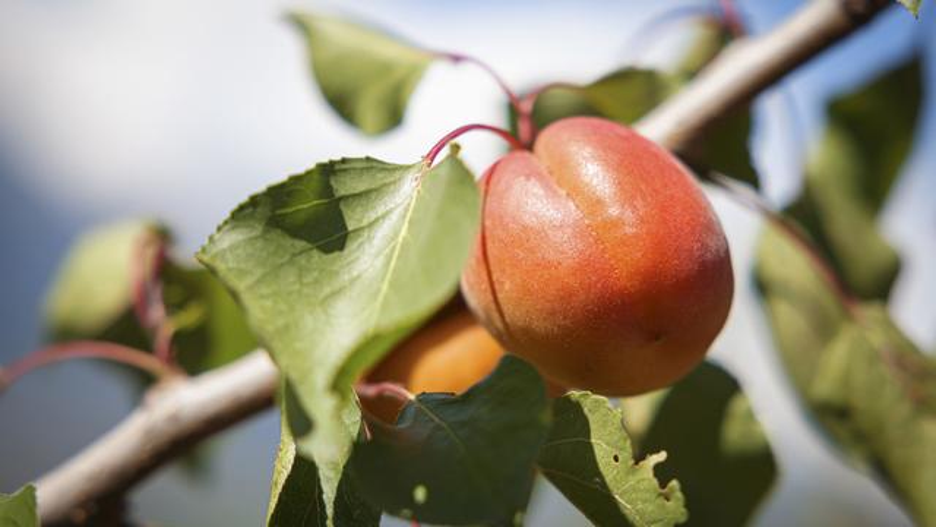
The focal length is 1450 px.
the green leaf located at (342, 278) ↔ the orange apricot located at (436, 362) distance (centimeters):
7.4
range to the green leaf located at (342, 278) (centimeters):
21.7
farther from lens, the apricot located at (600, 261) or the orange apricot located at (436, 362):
orange apricot
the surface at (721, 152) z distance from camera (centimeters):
35.4
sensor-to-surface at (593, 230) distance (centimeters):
24.0
